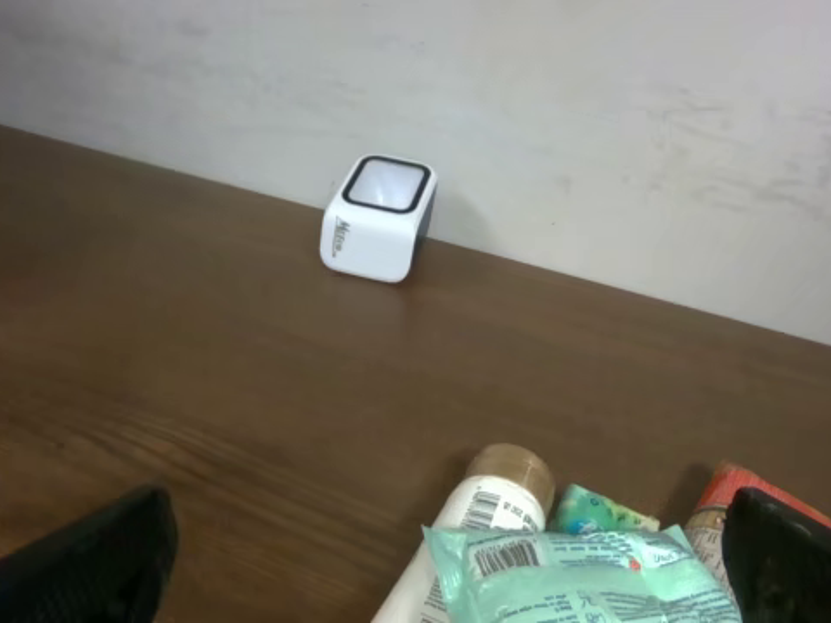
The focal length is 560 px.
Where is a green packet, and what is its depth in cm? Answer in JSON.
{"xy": [518, 577], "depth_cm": 20.2}
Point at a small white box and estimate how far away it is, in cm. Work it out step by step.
Location: (380, 208)
Endpoints: (330, 206), (426, 228)
Size in pixels = √((426 - 330)² + (228 - 206)²) = 98 px
Actual size ≈ 9.4 cm
Depth = focal length × actual size / size in pixels = 560 × 9.4 / 98 = 53.7 cm
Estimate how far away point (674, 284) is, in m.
0.605
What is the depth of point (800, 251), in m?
0.552
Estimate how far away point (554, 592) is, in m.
0.198
